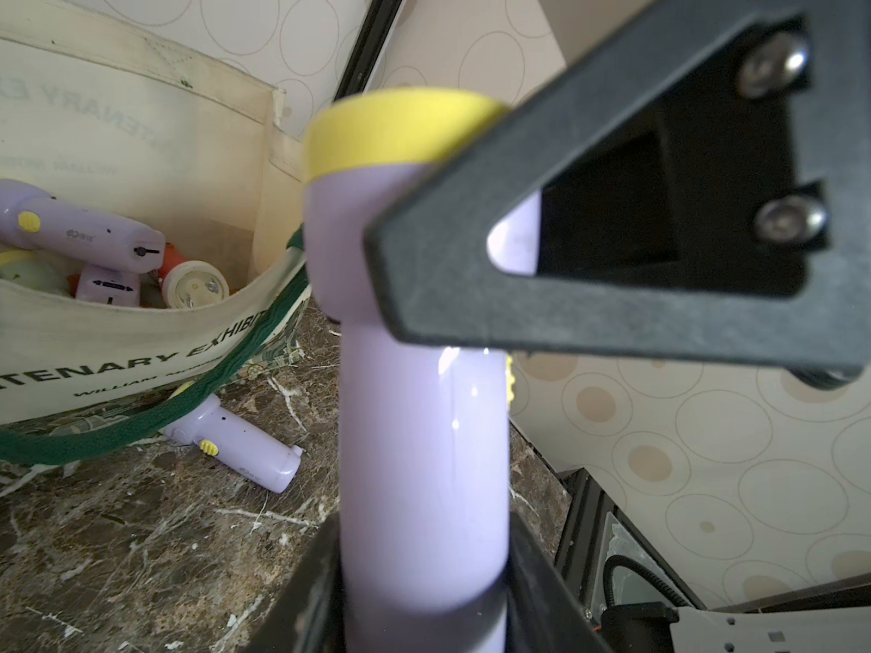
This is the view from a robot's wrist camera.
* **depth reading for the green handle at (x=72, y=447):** 193 mm
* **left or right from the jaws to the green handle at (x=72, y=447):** left
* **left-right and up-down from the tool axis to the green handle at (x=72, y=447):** left: 183 mm and down: 53 mm
